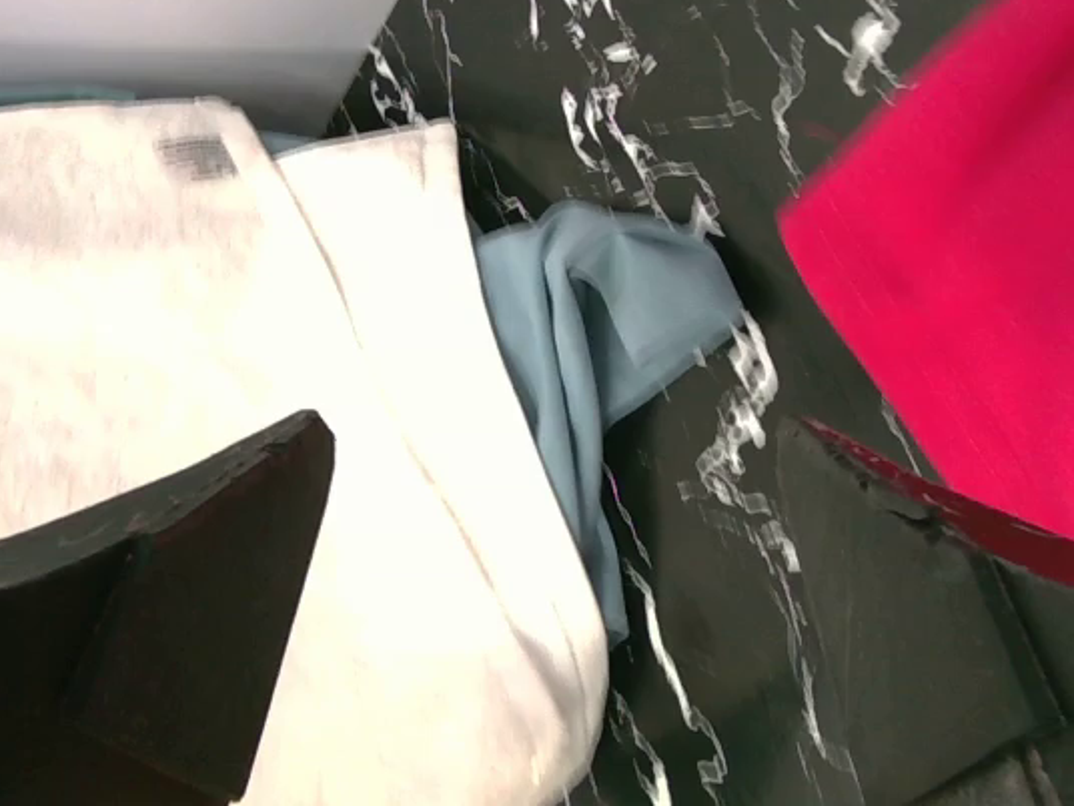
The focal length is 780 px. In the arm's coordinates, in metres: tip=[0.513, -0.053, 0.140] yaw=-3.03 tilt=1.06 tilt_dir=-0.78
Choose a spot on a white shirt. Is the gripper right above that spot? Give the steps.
White shirt: pixel (141, 347)
Where the gripper would land: (864, 370)
Error right in the image ≈ -0.246 m
Error up in the image ≈ -0.010 m, after correcting for the viewing angle (in raw pixels, the point is above the landing spot)
Image right, in the arm's axes = (cos(yaw), sin(yaw)) = (cos(-3.03), sin(-3.03)) = (-0.994, -0.111)
Image up, in the arm's axes = (-sin(yaw), cos(yaw)) = (0.111, -0.994)
Move = error right * image right + error up * image up = -0.246 * (-0.994, -0.111) + (-0.010) * (0.111, -0.994) = (0.243, 0.037) m
Target = tip + move = (0.513, -0.053) + (0.243, 0.037) = (0.756, -0.016) m
Length of the move = sqrt(0.243^2 + 0.037^2) = 0.246 m
Lined up (within 0.02 m)? 0.246 >= 0.02, so no
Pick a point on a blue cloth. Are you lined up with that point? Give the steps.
Blue cloth: pixel (602, 315)
Where the gripper would land: (864, 370)
Error right in the image ≈ -0.102 m
Error up in the image ≈ 0.008 m
Image right, in the arm's axes = (cos(yaw), sin(yaw)) = (cos(-3.03), sin(-3.03)) = (-0.994, -0.111)
Image up, in the arm's axes = (-sin(yaw), cos(yaw)) = (0.111, -0.994)
Move = error right * image right + error up * image up = -0.102 * (-0.994, -0.111) + 0.008 * (0.111, -0.994) = (0.102, 0.003) m
Target = tip + move = (0.513, -0.053) + (0.102, 0.003) = (0.615, -0.050) m
Length of the move = sqrt(0.102^2 + 0.003^2) = 0.102 m
Lined up (within 0.02 m)? 0.102 >= 0.02, so no
